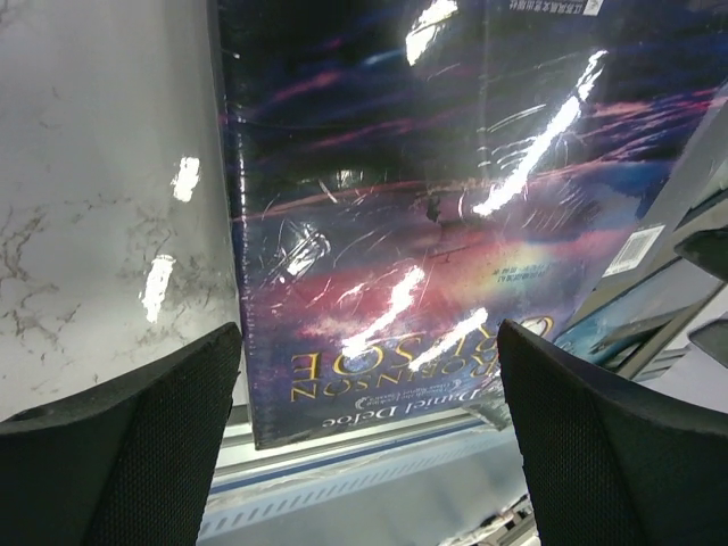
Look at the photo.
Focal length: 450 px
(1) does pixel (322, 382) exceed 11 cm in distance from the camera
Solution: yes
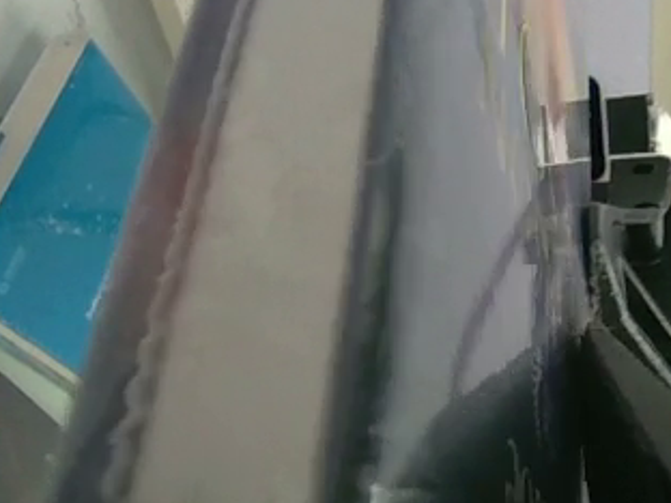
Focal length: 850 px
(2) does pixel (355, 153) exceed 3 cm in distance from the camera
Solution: yes
